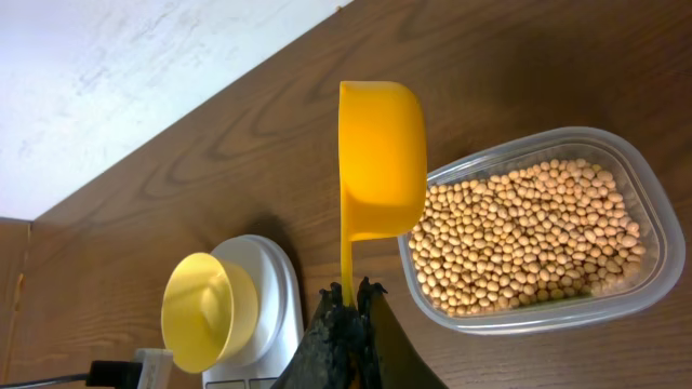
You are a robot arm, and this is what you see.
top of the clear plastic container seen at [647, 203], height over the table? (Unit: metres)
Its top is 0.075 m up.

